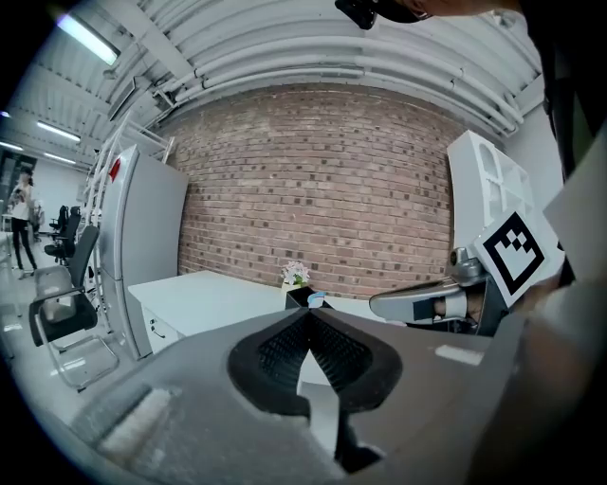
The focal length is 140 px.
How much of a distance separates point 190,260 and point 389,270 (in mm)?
1499

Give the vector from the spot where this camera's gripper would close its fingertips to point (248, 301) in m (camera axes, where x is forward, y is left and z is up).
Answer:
(0.518, 0.278, -0.243)

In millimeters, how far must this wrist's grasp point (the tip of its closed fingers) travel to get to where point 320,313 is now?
16

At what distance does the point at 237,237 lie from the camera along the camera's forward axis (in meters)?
0.946

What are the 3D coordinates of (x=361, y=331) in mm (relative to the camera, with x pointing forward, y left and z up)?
(64, -30, -48)

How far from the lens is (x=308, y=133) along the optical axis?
0.899 m

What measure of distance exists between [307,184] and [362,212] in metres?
0.395

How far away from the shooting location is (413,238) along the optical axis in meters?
0.803

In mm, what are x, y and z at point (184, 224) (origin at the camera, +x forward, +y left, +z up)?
(1016, 1031, 137)

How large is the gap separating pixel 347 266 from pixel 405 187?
66.4 centimetres

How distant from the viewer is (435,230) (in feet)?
2.560

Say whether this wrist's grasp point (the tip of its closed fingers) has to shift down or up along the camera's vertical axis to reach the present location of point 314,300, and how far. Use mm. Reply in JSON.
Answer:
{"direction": "down", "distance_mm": 162}

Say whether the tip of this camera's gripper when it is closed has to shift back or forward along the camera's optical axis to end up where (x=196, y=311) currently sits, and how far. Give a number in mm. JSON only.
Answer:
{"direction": "forward", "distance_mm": 333}

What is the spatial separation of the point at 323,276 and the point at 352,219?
1.297ft

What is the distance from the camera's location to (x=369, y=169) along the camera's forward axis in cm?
84.5

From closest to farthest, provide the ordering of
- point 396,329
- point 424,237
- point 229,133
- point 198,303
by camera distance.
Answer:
point 396,329
point 198,303
point 424,237
point 229,133

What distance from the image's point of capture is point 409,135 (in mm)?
804

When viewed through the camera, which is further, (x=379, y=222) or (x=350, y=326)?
(x=379, y=222)

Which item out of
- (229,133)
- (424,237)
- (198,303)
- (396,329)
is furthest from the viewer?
(229,133)

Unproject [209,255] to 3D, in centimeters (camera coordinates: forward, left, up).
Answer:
(97.5, 73.0, -11.8)

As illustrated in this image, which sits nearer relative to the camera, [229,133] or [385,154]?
[385,154]

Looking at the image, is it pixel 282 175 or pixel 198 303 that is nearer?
pixel 198 303

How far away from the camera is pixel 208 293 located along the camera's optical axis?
2.011 feet

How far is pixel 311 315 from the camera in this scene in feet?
0.315

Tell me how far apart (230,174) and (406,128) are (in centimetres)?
141.6

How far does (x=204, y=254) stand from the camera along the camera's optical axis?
98.1 centimetres

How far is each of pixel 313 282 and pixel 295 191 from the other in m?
0.596
